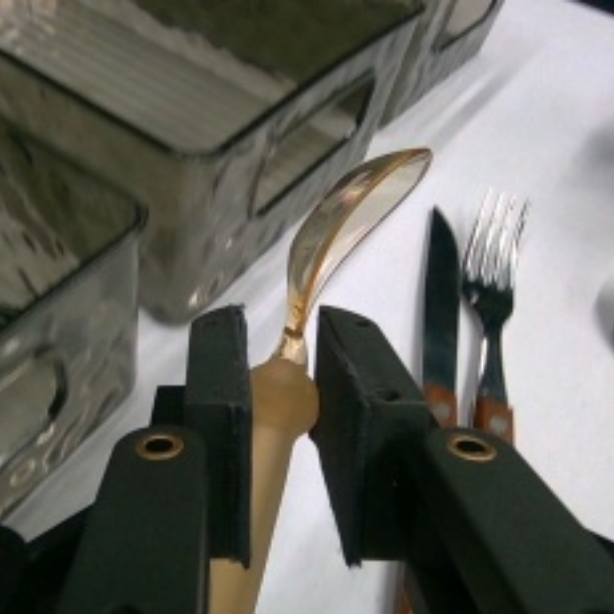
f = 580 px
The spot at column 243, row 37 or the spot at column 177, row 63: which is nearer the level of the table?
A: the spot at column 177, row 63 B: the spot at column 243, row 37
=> A
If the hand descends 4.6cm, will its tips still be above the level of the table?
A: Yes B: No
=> A
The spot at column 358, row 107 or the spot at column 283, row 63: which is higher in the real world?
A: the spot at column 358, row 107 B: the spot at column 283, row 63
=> A
